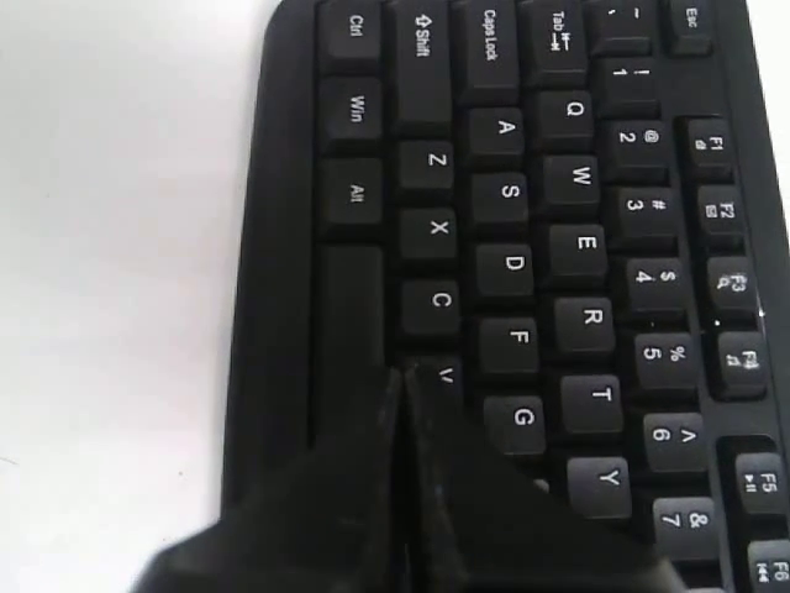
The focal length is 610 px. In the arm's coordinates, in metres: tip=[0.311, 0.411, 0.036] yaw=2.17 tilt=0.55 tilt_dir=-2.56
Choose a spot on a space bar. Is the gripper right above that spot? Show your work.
Space bar: at (352, 334)
Spot straight below the gripper: (397, 434)
Error right in the picture: about -0.011 m
Error up in the picture: about 0.023 m
Picture right, in the arm's axes = (cos(yaw), sin(yaw)) = (cos(2.17), sin(2.17)) = (-0.564, 0.826)
Picture up, in the arm's axes = (-sin(yaw), cos(yaw)) = (-0.826, -0.564)
Move = error right * picture right + error up * picture up = -0.011 * (-0.564, 0.826) + 0.023 * (-0.826, -0.564) = (-0.013, -0.022) m
Target = tip + move = (0.311, 0.411) + (-0.013, -0.022) = (0.298, 0.389) m
Distance to move = sqrt((-0.013)^2 + (-0.022)^2) = 0.026 m
Lined up (within 0.02 m)? 0.026 >= 0.02, so no
